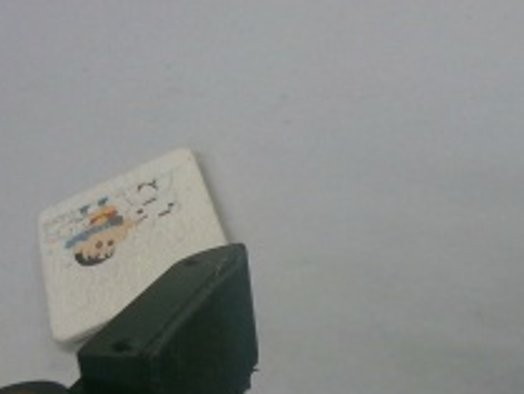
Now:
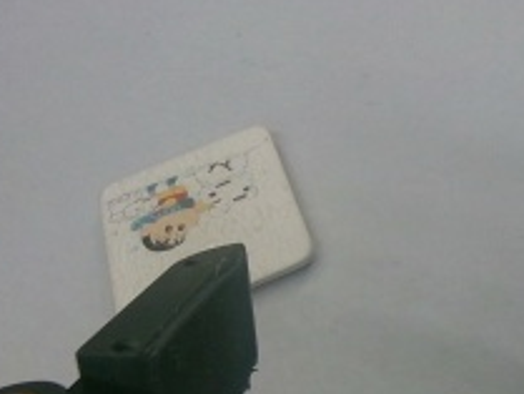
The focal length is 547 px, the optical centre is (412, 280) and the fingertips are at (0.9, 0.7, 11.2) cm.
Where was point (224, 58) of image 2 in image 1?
[154, 88]
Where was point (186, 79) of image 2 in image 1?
[119, 108]
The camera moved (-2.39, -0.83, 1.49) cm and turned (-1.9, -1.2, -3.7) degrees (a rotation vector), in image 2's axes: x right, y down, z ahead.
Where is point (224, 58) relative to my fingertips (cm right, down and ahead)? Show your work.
Same point in image 1: (154, 88)
Lens distortion: small
With the camera's turn undone = (154, 88) rotated by (1.9, 1.2, 3.7) degrees = (178, 53)
Parallax in x = 178 − 224 = -46 px
Pixels from centre = 178 − 412 = -234 px
Depth = (focal length × move right − pixels from centre × move ahead) / parallax = (547 × (-2.39) − (-234) × 1.49) / (-46) = (-1307.33 − (-348.66)) / (-46) = -958.67 / (-46) = 20.8 cm
Right of the camera = (x − centre x) × depth / focal length = (224 − 412) × 20.8 / 547 = -7.1 cm
Down from the camera = (y − centre y) × depth / focal length = (58 − 280) × 20.8 / 547 = -8.4 cm
From the fingertips = (right, down, depth) − fingertips = (-7.1, -8.4, 20.8) − (0.9, 0.7, 11.2) = (-8.0, -9.1, 9.6) cm
If I closed now, would that point be between the fingertips? no
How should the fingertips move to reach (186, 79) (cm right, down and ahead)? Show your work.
Same point in image 1: (119, 108)
Lens distortion: small
With the camera's turn undone = (119, 108) rotated by (1.9, 1.2, 3.7) degrees = (143, 72)
Parallax in x = 143 − 186 = -43 px
Pixels from centre = 143 − 412 = -269 px
Depth = (focal length × move right − pixels from centre × move ahead) / parallax = (547 × (-2.39) − (-269) × 1.49) / (-43) = (-1307.33 − (-400.81)) / (-43) = -906.52 / (-43) = 21.1 cm
Right of the camera = (x − centre x) × depth / focal length = (186 − 412) × 21.1 / 547 = -8.7 cm
Down from the camera = (y − centre y) × depth / focal length = (79 − 280) × 21.1 / 547 = -7.8 cm
From the fingertips = (right, down, depth) − fingertips = (-8.7, -7.8, 21.1) − (0.9, 0.7, 11.2) = (-9.6, -8.5, 9.9) cm
If I closed now, would that point be between the fingertips? no
